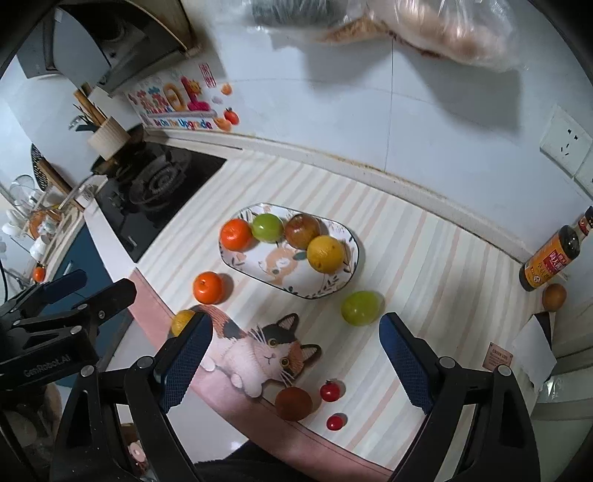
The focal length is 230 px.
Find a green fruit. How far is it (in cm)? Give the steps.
Location: (360, 307)
Opposite edges: (362, 290), (362, 326)
Span in pixels = 326 - 290 = 36 px
Actual span ~ 5.4 cm
Distance from the camera = focal length * actual span / span in pixels = 230 * 5.4 / 36 = 34.5 cm
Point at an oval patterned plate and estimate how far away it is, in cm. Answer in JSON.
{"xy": [241, 265], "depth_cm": 42.9}
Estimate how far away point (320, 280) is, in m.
0.394
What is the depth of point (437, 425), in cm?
4.2
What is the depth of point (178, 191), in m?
0.603
